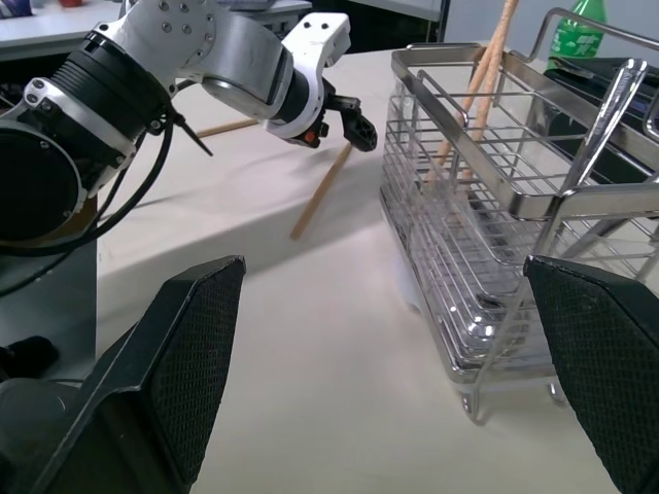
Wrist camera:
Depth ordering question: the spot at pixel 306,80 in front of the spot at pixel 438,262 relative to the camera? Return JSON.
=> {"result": false}
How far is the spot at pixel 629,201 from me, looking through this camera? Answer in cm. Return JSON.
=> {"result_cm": 15.7}
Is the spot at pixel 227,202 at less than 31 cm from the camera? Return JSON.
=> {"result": false}
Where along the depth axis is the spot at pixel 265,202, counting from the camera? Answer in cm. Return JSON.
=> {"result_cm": 40.8}
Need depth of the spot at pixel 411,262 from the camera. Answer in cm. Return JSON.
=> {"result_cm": 31.9}
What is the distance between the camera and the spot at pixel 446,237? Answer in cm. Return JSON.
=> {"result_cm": 25.1}
